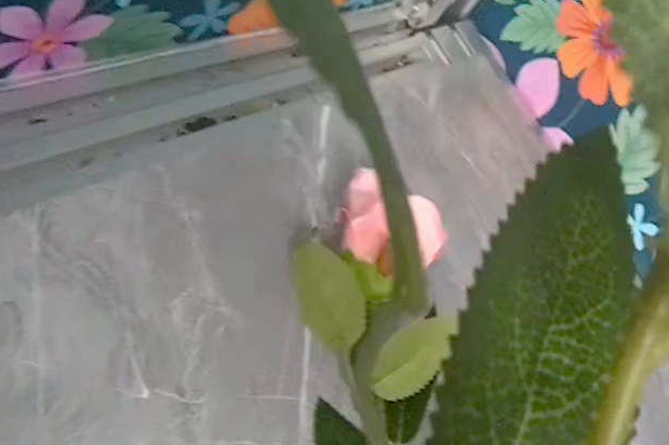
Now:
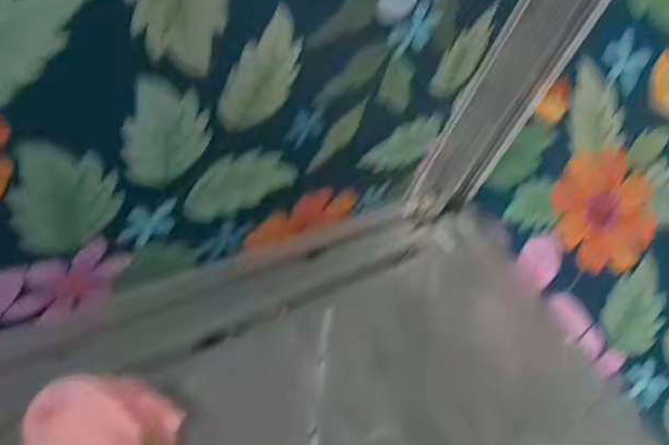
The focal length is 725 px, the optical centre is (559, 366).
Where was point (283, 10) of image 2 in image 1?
out of view
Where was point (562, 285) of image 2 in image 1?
[559, 116]
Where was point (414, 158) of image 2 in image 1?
out of view
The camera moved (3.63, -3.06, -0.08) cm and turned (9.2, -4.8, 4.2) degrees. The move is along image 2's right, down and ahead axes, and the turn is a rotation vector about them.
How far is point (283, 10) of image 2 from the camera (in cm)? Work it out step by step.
In image 1: out of view, so can't triangulate
Depth ≈ 34.2 cm
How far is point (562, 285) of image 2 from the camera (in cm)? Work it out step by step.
In image 1: (559, 116)
Lens distortion: small, but non-square pixels can throw off triangulation
Depth ≈ 59.3 cm
